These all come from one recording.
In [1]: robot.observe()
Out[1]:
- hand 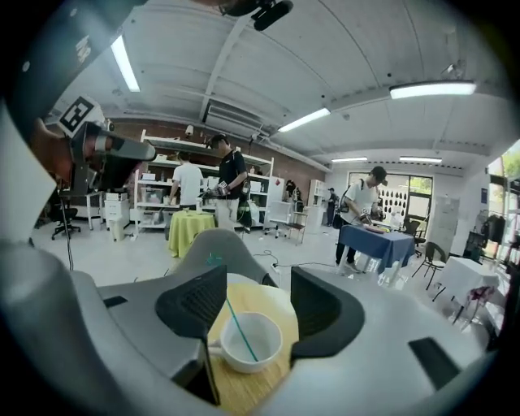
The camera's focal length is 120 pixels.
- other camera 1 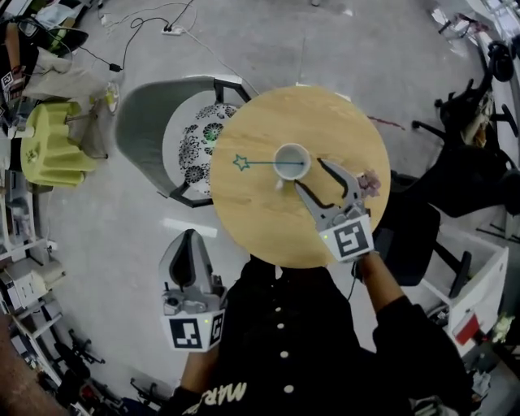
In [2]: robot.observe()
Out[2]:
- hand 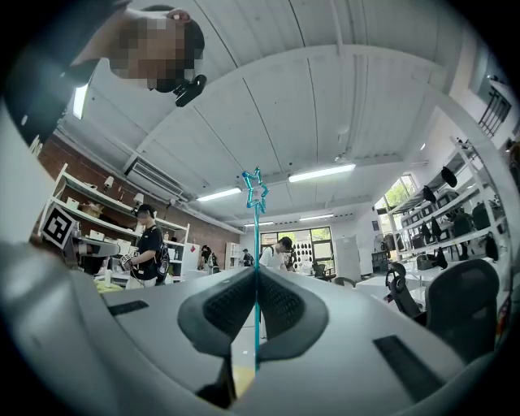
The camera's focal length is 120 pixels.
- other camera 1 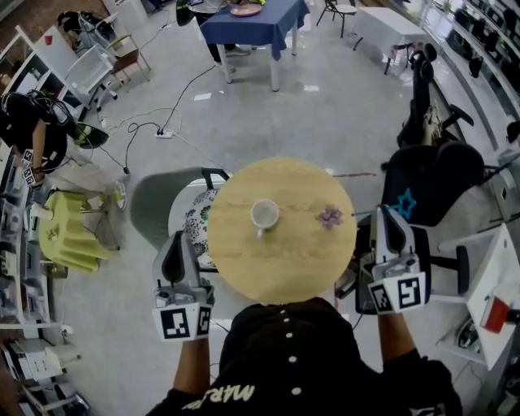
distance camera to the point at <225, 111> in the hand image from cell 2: 1.39 m
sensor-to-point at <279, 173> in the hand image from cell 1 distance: 4.28 m
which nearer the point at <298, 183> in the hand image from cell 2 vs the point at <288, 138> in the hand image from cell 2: The point at <288, 138> in the hand image from cell 2
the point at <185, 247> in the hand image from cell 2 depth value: 2.85 m
